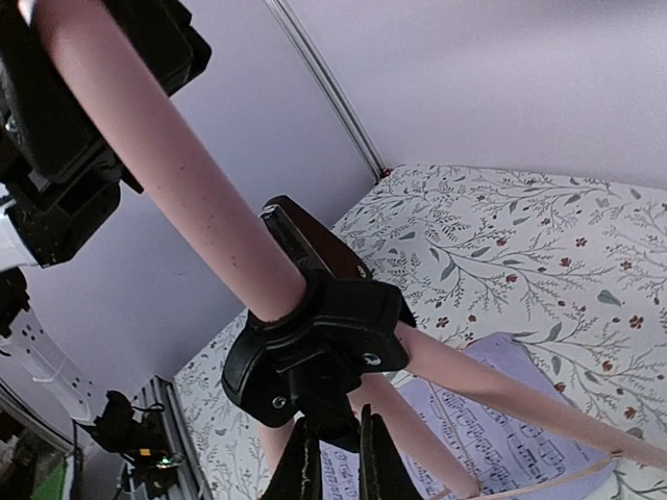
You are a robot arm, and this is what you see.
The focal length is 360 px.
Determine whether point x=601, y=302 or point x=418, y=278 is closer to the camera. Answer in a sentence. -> The closer one is point x=601, y=302.
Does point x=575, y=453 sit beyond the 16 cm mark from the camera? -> yep
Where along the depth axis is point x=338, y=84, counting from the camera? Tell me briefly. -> Roughly 77.1 cm.
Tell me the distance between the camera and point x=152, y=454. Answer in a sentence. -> Its depth is about 45.7 cm.
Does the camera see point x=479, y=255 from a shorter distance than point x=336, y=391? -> nope
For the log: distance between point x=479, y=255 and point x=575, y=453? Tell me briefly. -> ~30.2 cm
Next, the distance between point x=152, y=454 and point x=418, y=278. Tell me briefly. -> roughly 51.1 cm
